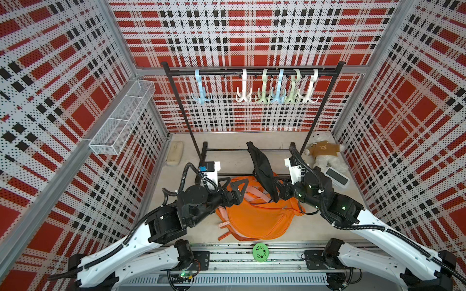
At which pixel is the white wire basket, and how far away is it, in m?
(111, 138), 0.695 m
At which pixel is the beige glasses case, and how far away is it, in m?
(176, 148), 1.100 m
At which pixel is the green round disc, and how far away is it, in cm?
(260, 251), 73.3 cm
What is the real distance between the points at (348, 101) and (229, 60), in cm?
73.8
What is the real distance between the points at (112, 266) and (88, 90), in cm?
60.9
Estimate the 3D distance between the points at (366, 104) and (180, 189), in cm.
103.7
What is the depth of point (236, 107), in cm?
113.2
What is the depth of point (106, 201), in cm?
73.1
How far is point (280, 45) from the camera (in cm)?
83.7
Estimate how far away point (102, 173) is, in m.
0.71
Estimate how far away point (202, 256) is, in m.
0.75
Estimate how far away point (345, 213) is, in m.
0.48
